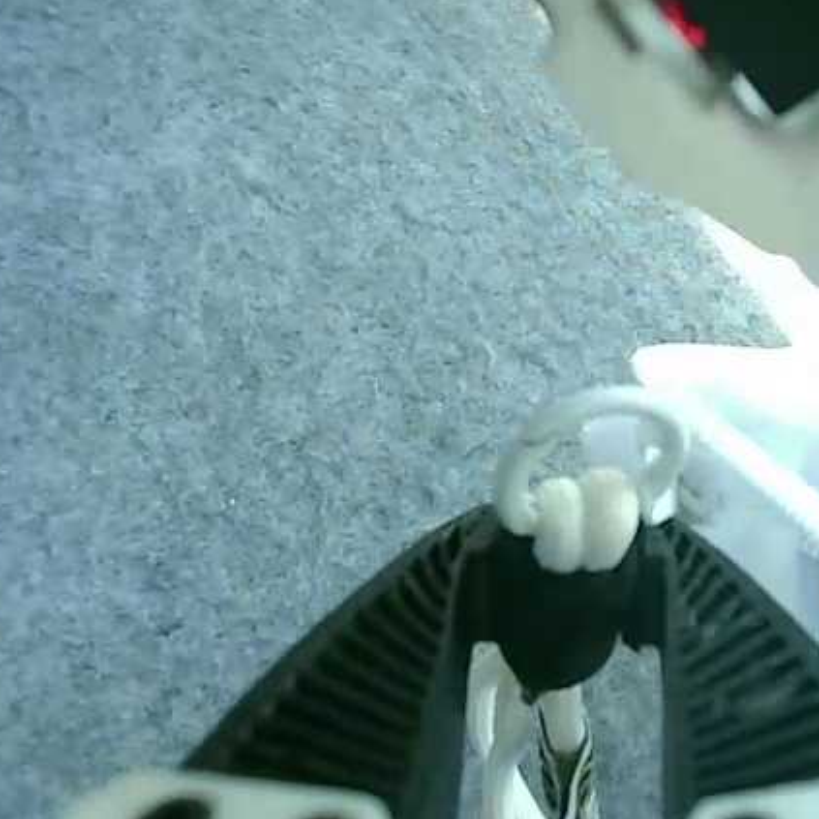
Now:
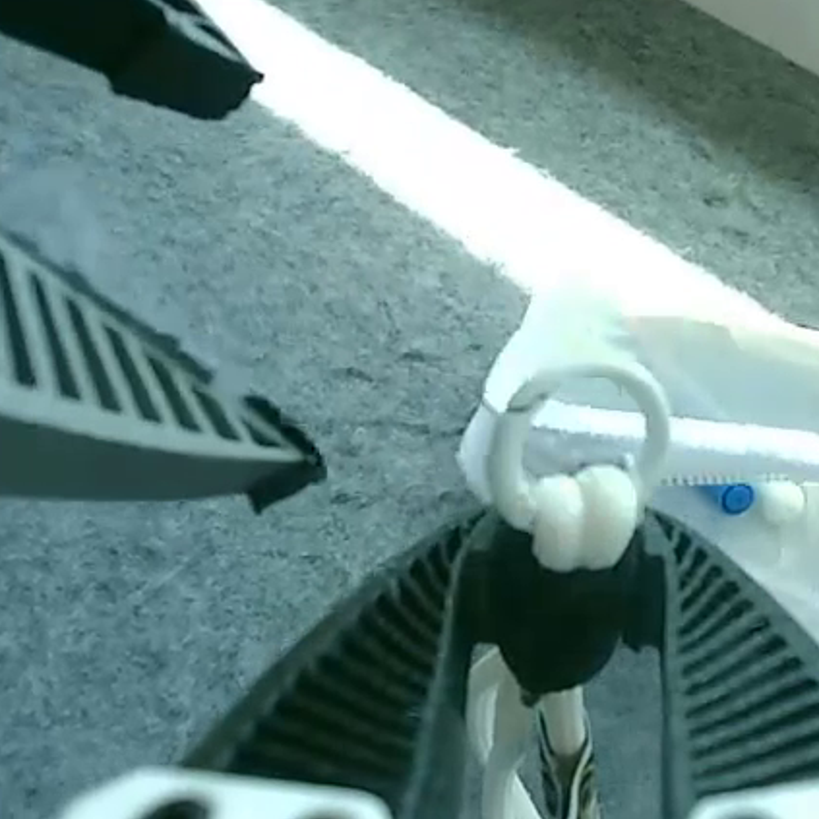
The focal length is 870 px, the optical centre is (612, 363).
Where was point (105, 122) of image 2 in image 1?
[490, 78]
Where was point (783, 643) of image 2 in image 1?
on the gripper
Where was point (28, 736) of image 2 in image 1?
[281, 631]
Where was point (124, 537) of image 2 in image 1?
[411, 472]
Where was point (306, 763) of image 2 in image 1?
on the gripper
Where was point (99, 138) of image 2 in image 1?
[481, 91]
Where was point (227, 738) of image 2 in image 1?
on the gripper
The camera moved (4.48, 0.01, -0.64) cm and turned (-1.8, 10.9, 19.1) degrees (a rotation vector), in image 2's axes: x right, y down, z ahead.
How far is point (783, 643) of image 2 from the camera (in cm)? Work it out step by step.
Same point in image 1: it moves with the camera, so can't triangulate
Estimated depth ≈ 9.4 cm
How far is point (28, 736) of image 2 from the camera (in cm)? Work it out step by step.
Same point in image 1: (281, 631)
Lens distortion: small
Without the rotation = (281, 631) rotated by (1.8, -10.9, -19.1) degrees = (197, 752)
Parallax in x = 197 - 28 = 169 px
Pixels from centre = 197 - 612 = -415 px
Depth = (focal length × move right - pixels from centre × move ahead) / parallax = (870 × 4.48 - (-415) × (-0.64)) / 169 = (3897.6 - 265.6) / 169 = 3632 / 169 = 21.5 cm
